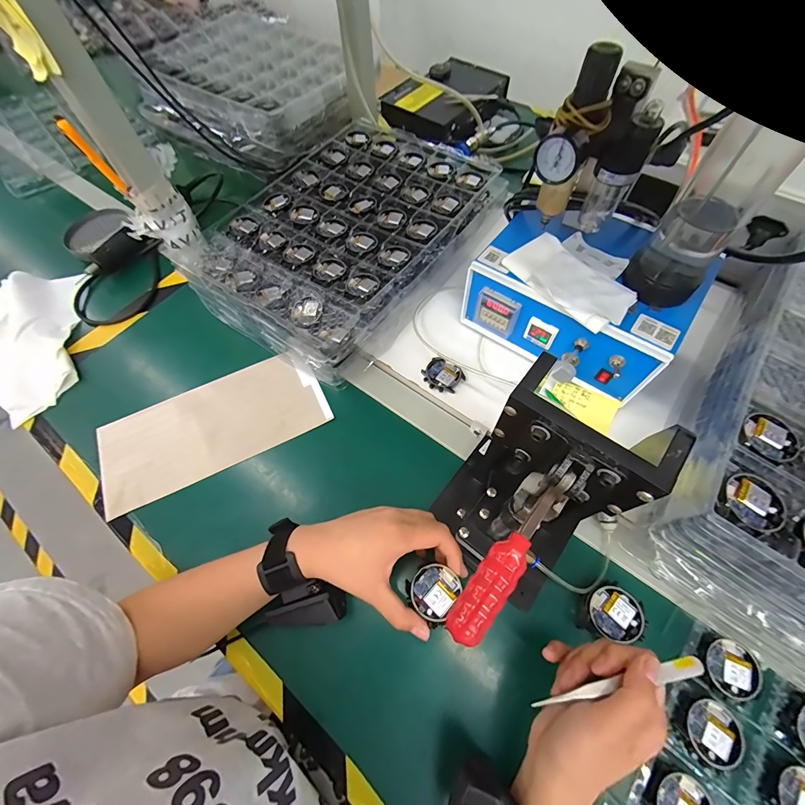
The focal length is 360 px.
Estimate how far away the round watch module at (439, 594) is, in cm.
31.6
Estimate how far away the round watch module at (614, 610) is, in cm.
32.8
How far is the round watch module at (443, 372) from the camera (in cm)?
46.9
